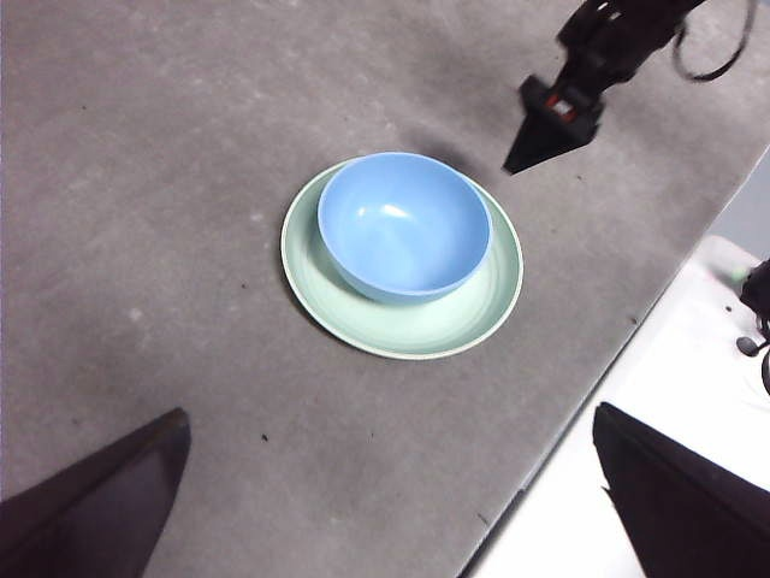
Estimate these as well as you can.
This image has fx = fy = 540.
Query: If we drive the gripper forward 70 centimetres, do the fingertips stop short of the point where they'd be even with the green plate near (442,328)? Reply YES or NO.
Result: NO
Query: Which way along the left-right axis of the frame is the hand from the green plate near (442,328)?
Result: left
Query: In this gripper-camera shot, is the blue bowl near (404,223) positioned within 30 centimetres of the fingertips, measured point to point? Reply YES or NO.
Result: NO
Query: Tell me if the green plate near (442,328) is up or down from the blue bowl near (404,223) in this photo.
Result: down
